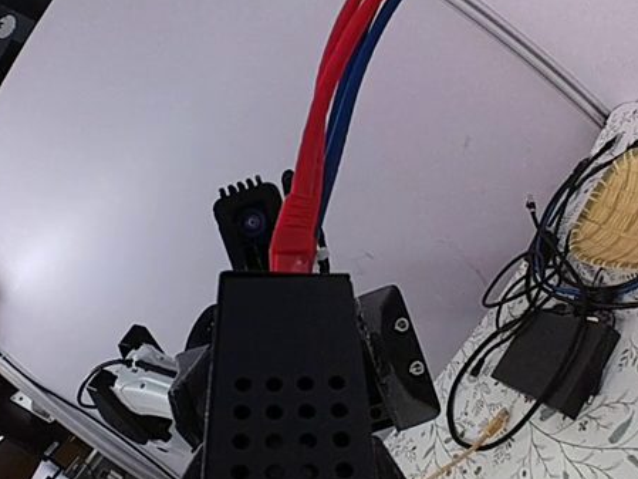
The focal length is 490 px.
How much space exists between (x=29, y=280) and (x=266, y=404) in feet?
2.927

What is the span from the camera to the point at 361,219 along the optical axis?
78.4cm

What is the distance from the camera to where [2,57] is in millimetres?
2417

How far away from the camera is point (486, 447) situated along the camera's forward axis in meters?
0.489

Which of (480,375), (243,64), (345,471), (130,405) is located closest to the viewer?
(345,471)

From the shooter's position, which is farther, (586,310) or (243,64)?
(243,64)

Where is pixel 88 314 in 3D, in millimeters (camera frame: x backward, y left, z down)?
(-801, 413, 141)

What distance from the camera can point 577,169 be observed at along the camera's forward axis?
0.685 m

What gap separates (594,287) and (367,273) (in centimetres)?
38.2

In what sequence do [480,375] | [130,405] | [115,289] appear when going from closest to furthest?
[130,405]
[480,375]
[115,289]

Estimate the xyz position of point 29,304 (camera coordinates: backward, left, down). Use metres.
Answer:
(-0.798, 0.545, 0.131)

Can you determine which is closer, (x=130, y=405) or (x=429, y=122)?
(x=130, y=405)

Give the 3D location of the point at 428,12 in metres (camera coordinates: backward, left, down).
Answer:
(-0.735, -0.188, -0.376)

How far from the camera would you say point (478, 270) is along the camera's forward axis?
0.798m

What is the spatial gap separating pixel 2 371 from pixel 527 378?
91.7cm

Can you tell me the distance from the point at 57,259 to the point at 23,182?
0.511 ft

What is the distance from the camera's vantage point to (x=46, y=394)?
81.3 centimetres

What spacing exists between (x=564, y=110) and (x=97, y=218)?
84.0 centimetres

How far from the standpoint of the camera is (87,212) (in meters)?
0.774

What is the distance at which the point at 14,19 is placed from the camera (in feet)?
7.124

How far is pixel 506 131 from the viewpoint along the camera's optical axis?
0.766 meters

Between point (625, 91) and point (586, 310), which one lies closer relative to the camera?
point (586, 310)

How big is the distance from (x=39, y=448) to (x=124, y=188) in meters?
0.572
